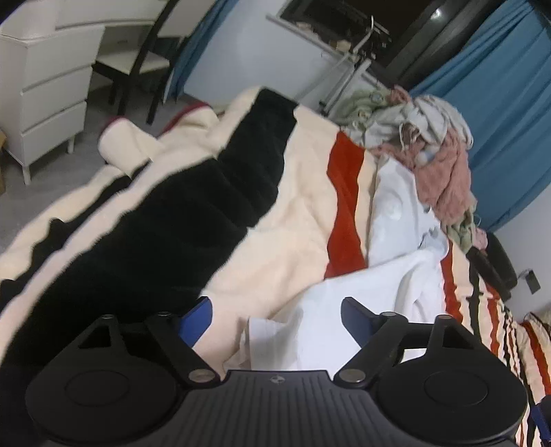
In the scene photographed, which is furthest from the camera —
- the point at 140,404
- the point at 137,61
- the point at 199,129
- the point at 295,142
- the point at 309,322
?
the point at 137,61

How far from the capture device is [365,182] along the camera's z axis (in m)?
0.531

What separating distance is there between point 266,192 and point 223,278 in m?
0.136

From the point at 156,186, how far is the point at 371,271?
11.10 inches

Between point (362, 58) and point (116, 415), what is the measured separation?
150.4cm

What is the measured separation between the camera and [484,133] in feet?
4.164

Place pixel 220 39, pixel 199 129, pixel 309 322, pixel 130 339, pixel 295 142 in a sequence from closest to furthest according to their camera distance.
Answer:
pixel 130 339
pixel 309 322
pixel 199 129
pixel 295 142
pixel 220 39

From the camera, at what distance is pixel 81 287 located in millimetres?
128

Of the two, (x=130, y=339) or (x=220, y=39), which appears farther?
(x=220, y=39)

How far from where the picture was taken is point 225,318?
18.7cm

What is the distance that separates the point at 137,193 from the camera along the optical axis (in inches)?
7.89

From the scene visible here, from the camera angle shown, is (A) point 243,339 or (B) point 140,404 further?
(A) point 243,339

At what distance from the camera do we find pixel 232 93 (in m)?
1.543

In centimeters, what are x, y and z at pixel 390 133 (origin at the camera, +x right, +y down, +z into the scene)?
(55.9, -53.4, 113.0)

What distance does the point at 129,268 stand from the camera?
0.517 feet

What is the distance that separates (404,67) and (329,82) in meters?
0.633

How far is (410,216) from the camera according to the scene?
0.504 metres

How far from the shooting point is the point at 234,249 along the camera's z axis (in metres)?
0.223

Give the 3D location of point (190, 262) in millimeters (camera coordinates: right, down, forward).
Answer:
(-68, 18, 189)

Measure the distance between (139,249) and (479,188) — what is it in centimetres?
216.3

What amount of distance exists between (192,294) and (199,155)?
0.518 feet

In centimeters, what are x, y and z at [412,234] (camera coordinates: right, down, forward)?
(28.1, -0.9, 49.0)

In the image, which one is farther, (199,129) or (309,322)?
(199,129)
